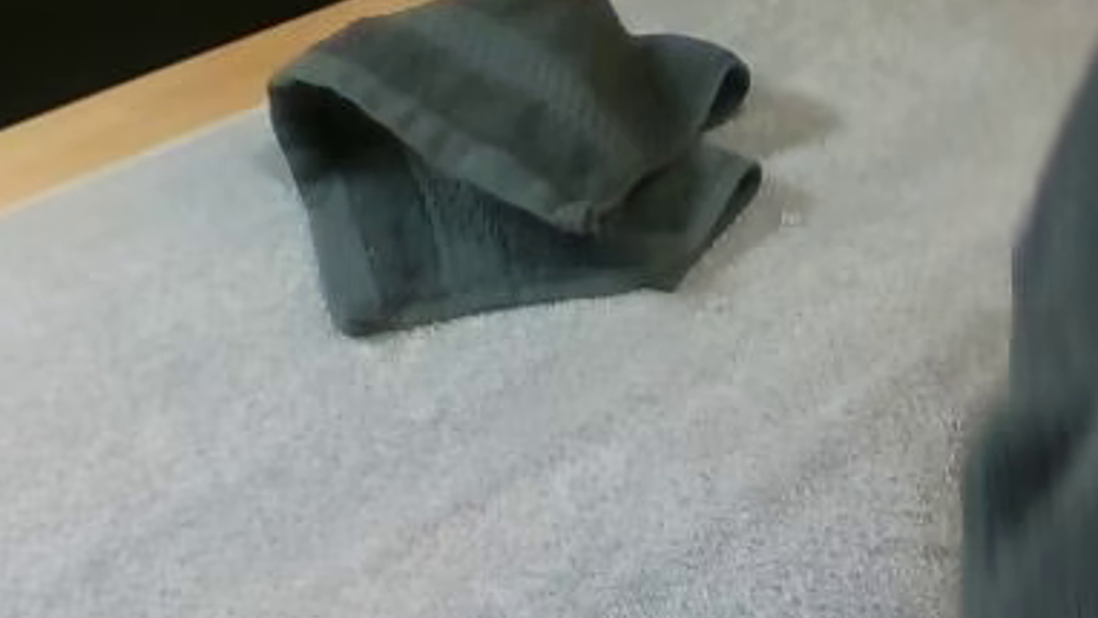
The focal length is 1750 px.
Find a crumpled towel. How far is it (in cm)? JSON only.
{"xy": [515, 145], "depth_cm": 59.5}
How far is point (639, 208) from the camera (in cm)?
62.4
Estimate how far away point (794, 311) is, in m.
0.60
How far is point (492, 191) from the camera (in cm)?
59.5
